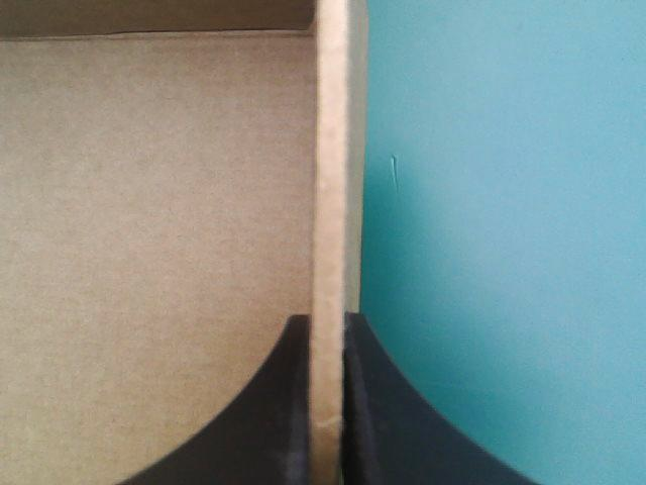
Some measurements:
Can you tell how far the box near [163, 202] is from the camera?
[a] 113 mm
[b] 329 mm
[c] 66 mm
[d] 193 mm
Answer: d
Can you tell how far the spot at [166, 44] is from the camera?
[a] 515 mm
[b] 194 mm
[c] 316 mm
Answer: b
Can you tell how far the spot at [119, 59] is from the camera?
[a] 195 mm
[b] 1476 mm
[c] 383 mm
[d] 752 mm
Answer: a
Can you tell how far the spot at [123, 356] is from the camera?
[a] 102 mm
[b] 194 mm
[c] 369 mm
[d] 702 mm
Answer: b
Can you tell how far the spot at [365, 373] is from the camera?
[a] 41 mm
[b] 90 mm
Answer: b
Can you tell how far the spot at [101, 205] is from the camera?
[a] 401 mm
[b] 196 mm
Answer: b
